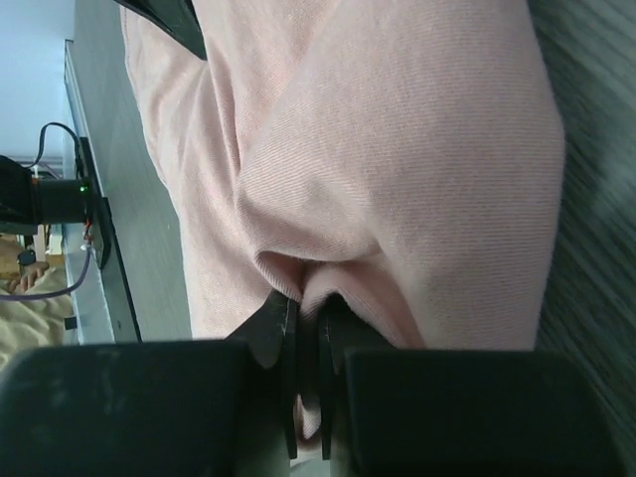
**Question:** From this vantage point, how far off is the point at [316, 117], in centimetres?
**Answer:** around 8.4 cm

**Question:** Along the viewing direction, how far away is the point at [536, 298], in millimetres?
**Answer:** around 81 mm

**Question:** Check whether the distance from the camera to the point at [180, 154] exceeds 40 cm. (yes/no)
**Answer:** no

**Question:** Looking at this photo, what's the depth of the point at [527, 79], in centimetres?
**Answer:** around 7.3 cm

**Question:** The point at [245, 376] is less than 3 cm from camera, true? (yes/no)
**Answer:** no

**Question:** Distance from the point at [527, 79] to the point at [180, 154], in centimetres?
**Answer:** around 15.4 cm

